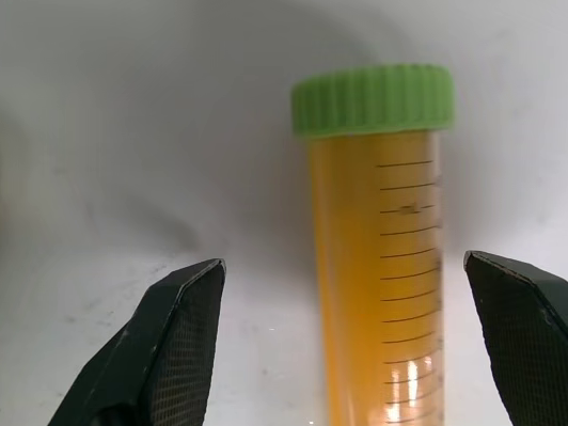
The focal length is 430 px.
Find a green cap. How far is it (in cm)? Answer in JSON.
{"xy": [393, 97], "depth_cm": 7.9}
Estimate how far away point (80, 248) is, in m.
0.107
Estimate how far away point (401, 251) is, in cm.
8.8
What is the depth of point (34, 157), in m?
0.102
